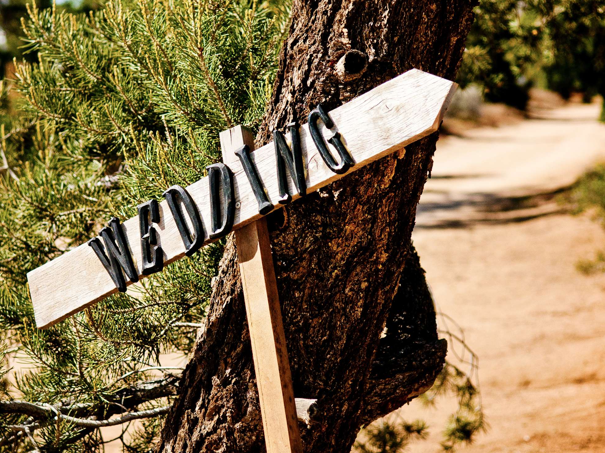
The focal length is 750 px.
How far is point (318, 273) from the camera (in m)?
1.04
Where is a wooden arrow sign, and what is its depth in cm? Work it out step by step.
Location: (244, 193)
Edge pixels: (34, 300), (452, 84)
Apparent size = √((452 - 34)² + (300 - 84)²) = 471 px
Real size ≈ 62.3 cm
Depth = focal length × real size / apparent size = 750 × 62.3 / 471 = 99.2 cm
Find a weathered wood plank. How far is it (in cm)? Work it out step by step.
Location: (360, 137)
Edge pixels: (34, 303), (452, 84)
Apparent size = √((452 - 34)² + (303 - 84)²) = 472 px
Real size ≈ 59.8 cm
Depth = focal length × real size / apparent size = 750 × 59.8 / 472 = 95.0 cm
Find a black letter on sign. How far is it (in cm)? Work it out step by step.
Location: (290, 162)
Edge pixels: (288, 126), (290, 201)
Apparent size = √((290 - 288)² + (201 - 126)²) = 75 px
Real size ≈ 9.7 cm
Depth = focal length × real size / apparent size = 750 × 9.7 / 75 = 97.0 cm
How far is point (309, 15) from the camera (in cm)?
105.9
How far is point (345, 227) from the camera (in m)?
1.03
